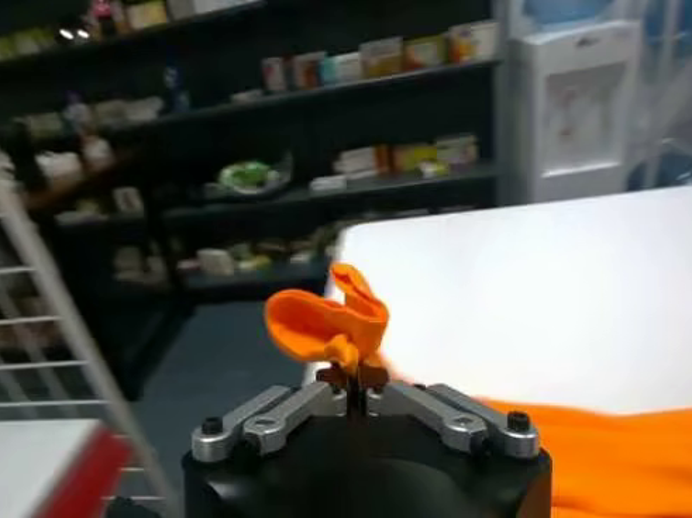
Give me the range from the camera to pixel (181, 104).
~172.5 centimetres
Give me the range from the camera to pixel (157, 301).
~214.3 centimetres
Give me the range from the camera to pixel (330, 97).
~185.2 centimetres
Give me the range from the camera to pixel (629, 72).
~141.7 centimetres
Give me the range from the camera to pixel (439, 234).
~60.2 centimetres
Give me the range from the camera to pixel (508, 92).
~169.8 centimetres
